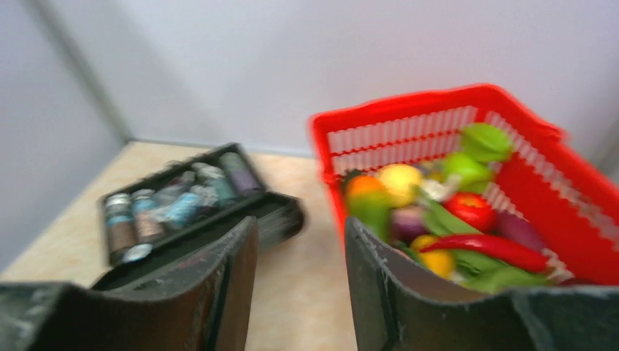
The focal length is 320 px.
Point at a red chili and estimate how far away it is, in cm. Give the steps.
Position in the image: (495, 246)
Endpoints: (438, 240), (548, 260)
Span in pixels = √((548 - 438)² + (260 - 240)²) = 112 px
Real span ≈ 14.0 cm
Distance = focal length · real span / span in pixels = 320 · 14.0 / 112 = 40.0 cm
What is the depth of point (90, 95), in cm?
84.8
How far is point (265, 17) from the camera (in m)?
0.608
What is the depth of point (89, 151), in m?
0.874
